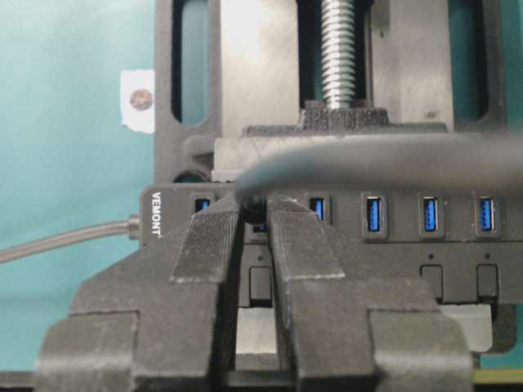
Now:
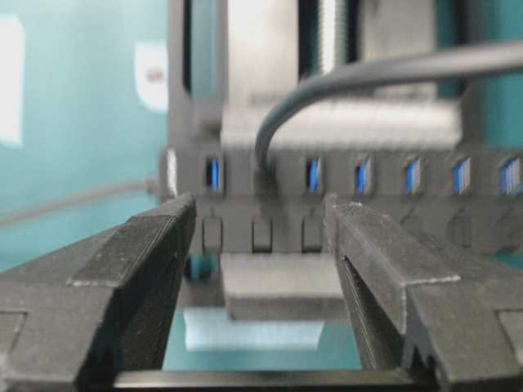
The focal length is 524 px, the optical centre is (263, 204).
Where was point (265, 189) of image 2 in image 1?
[263, 234]
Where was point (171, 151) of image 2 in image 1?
[155, 192]
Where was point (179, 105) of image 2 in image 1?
[167, 135]
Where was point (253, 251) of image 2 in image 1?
[251, 305]
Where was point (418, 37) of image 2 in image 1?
[433, 58]
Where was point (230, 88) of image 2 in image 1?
[223, 117]
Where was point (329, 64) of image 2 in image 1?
[334, 89]
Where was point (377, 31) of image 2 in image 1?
[387, 51]
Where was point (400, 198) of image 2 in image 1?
[415, 244]
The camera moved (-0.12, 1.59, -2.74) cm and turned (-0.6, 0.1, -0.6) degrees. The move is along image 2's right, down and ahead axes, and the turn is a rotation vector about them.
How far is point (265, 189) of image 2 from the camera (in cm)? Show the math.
In image 1: (263, 234)
Lens distortion: small
Corrected for the turn = (263, 234) rotated by (0.6, -0.1, 0.6) degrees = (262, 228)
Parallax in y = 228 - 189 = 39 px
Pixels from centre = 228 - 204 = 24 px
Depth = (focal length * move down - pixels from centre * move ahead) / parallax = (524 * 1.59 - 24 * (-2.74)) / 39 = (833.16 - (-65.76)) / 39 = 898.92 / 39 = 23.0 cm
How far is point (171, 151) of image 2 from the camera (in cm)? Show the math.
In image 1: (155, 192)
Lens distortion: small
Corrected for the turn = (155, 192) rotated by (0.6, -0.1, 0.6) degrees = (154, 185)
Parallax in y = 185 - 151 = 34 px
Pixels from centre = 185 - 204 = -19 px
Depth = (focal length * move down - pixels from centre * move ahead) / parallax = (524 * 1.59 - (-19) * (-2.74)) / 34 = (833.16 - 52.06) / 34 = 781.1 / 34 = 23.0 cm
